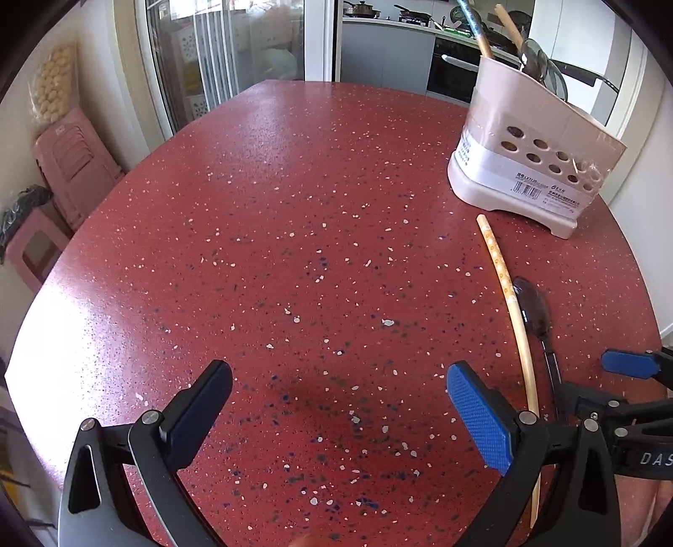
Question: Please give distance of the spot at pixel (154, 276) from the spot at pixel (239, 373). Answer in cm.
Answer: Close to 10.4 centimeters.

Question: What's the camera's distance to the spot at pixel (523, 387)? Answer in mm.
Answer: Looks like 121 millimeters.

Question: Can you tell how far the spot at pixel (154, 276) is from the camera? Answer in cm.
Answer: It's about 15.5 centimeters away.

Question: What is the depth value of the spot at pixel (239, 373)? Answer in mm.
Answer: Close to 125 millimeters.

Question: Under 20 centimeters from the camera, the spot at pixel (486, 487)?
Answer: yes

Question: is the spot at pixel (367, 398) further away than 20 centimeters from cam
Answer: no

